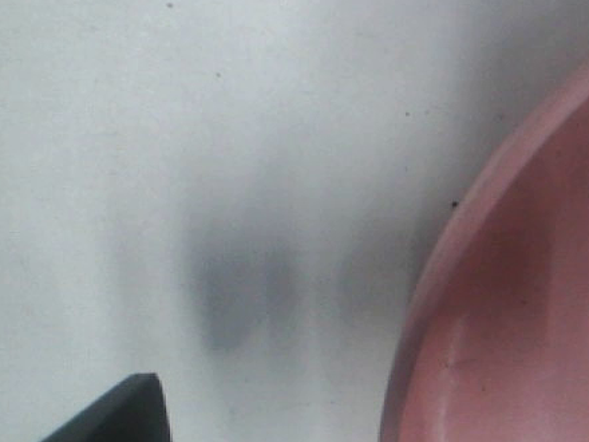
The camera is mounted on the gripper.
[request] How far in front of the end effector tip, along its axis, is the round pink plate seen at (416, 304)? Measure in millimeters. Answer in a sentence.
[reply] Along the gripper's pointing direction, the round pink plate seen at (416, 304) lies ahead of the fingertips by 16 millimeters.
